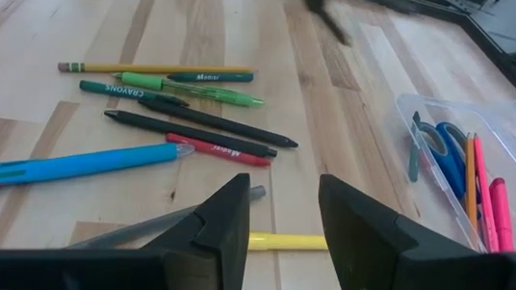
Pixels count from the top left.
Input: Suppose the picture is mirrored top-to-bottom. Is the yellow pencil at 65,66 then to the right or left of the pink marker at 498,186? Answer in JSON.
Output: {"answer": "left"}
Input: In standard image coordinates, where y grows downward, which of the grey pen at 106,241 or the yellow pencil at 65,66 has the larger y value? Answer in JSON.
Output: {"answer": "the grey pen"}
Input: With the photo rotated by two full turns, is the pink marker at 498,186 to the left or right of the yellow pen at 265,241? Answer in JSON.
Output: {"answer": "right"}
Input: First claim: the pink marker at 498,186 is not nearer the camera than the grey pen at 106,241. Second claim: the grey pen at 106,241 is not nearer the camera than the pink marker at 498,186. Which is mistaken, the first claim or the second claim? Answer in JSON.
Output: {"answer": "the second claim"}
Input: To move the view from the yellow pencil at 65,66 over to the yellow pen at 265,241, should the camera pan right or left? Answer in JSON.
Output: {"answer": "right"}
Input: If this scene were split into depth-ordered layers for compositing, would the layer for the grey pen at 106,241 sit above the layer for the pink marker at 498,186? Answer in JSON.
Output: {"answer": "yes"}
